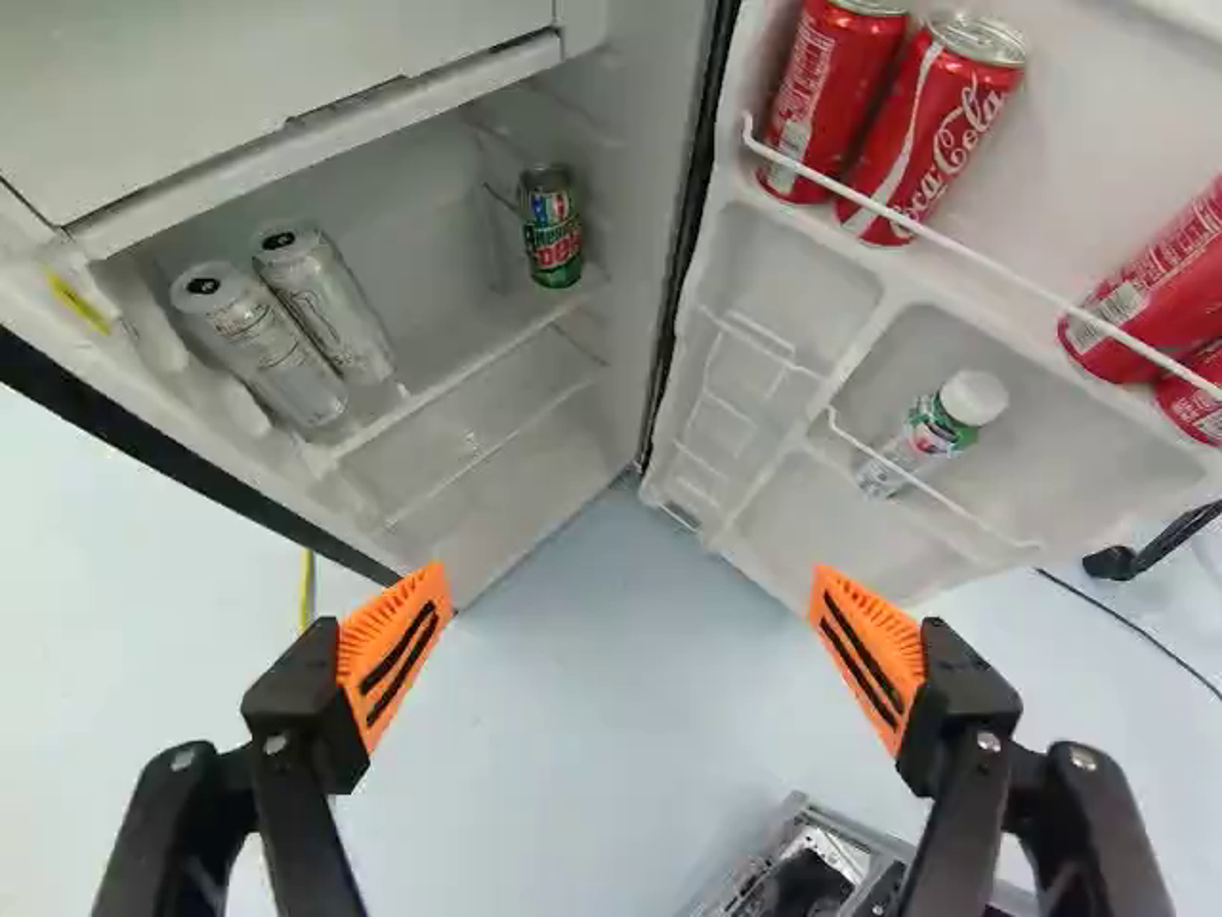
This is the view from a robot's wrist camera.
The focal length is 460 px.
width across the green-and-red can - 6.4 centimetres.
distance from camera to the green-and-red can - 48.4 centimetres.
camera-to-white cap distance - 32.6 centimetres.
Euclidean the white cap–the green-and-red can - 41.8 centimetres.
